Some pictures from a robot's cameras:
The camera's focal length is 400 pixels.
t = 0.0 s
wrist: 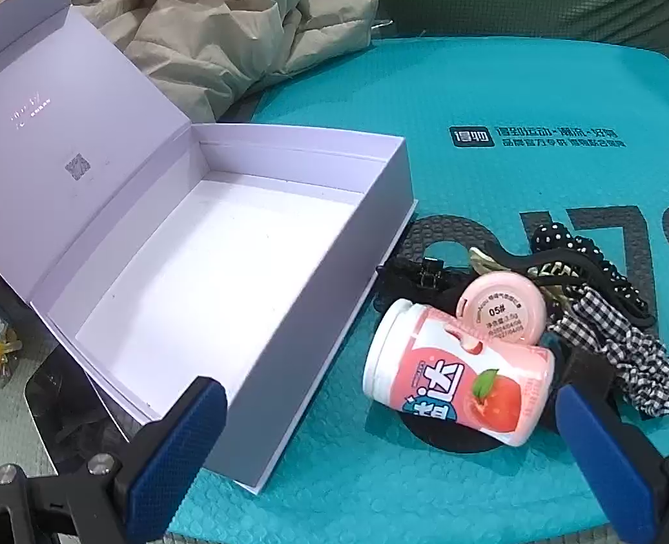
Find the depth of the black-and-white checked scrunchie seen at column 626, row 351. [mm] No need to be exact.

166mm

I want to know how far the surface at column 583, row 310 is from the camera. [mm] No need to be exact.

178mm

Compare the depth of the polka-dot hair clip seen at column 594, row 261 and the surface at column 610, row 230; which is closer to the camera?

the polka-dot hair clip seen at column 594, row 261

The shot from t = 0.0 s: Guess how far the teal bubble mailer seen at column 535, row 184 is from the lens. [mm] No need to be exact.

294mm

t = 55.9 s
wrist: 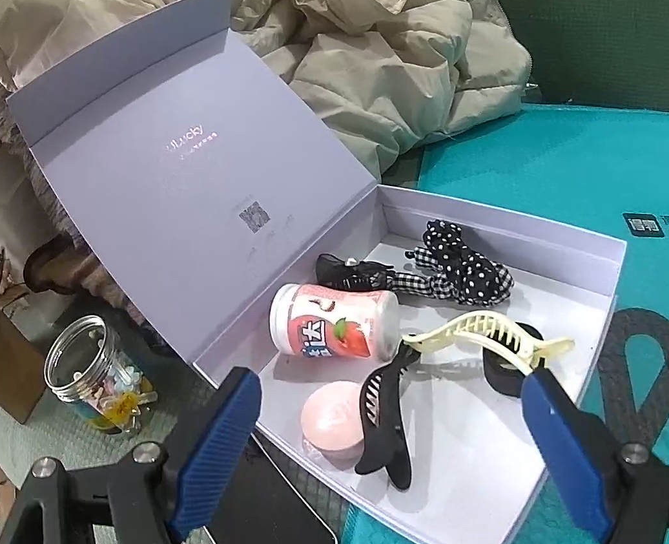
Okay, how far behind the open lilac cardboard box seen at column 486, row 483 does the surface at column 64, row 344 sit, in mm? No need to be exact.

89mm

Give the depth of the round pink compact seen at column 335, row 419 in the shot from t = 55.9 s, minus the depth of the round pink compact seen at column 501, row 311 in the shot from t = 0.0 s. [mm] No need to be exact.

39mm

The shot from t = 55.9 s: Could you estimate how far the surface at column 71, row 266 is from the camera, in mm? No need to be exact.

372mm

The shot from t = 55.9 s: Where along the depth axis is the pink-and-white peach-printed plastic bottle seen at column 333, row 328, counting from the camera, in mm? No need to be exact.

263mm

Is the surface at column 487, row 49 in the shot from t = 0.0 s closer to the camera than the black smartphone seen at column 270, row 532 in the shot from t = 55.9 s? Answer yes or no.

no

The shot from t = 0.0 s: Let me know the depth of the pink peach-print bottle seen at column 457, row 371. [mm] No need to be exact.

162mm

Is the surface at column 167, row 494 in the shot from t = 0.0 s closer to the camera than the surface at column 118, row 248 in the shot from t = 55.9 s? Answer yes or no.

yes

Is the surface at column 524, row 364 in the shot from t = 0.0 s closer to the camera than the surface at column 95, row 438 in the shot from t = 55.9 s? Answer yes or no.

yes

